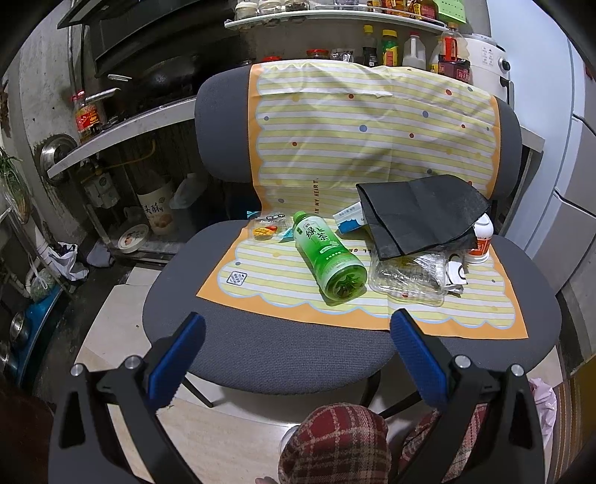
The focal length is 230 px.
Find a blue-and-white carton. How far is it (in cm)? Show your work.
Position in the image: (348, 218)
Edge pixels: (345, 208), (356, 229)
Size in the image = √((356 − 345)² + (229 − 208)²) = 24 px
Real size ≈ 4.4 cm
Distance = focal length × real size ÷ size in the image = 230 × 4.4 ÷ 24 = 42.2 cm
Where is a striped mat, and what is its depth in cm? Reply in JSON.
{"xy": [358, 149], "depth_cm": 40.4}
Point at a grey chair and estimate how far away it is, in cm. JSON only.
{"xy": [283, 354], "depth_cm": 27.4}
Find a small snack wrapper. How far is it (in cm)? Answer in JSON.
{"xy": [266, 227], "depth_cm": 48.0}
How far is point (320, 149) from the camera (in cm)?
42.4
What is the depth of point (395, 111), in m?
0.350
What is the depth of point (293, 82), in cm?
37.3
